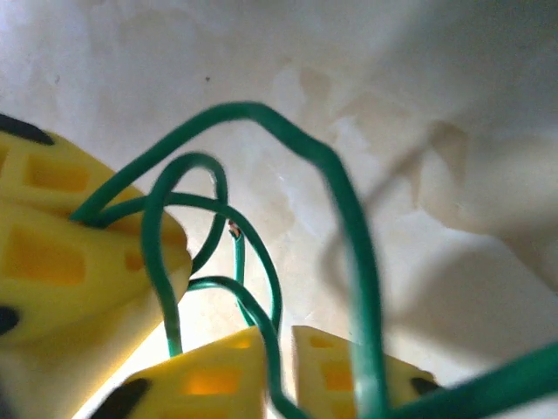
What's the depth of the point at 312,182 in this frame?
95 millimetres.
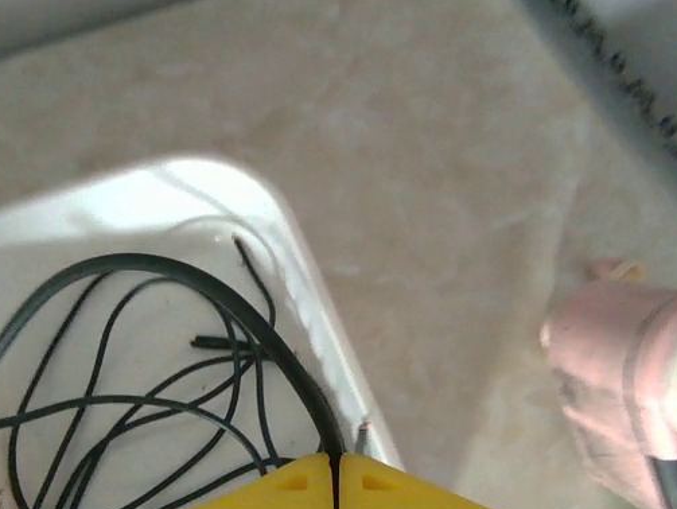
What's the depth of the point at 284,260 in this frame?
241 millimetres.
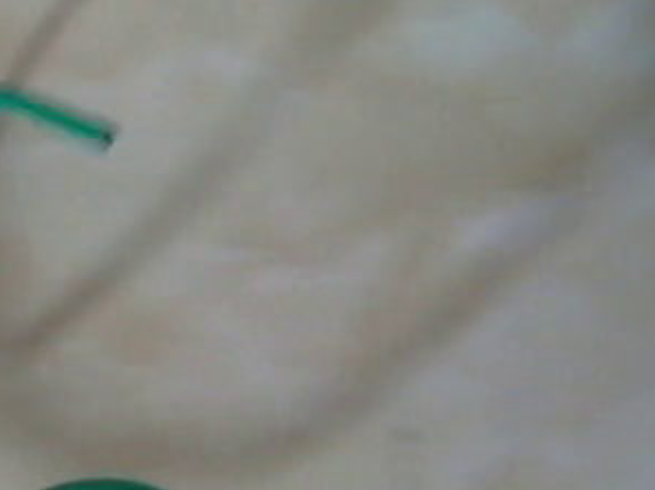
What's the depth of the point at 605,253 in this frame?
136 millimetres.
